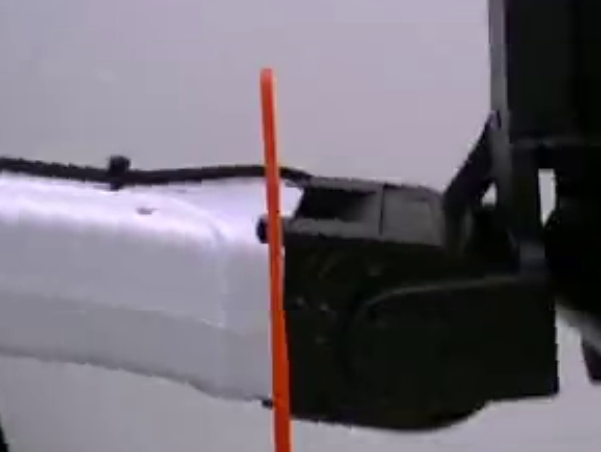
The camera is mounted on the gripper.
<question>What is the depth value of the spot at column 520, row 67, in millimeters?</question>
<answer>210 mm.</answer>
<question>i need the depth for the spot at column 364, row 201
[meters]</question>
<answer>0.249 m.</answer>
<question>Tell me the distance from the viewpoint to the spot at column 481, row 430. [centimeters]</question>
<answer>83.3 cm.</answer>
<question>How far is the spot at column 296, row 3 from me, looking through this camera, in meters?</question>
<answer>0.737 m.</answer>
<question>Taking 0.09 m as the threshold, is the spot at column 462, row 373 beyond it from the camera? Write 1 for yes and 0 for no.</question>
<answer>1</answer>
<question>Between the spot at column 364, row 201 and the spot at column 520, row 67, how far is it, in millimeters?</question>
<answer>62 mm.</answer>
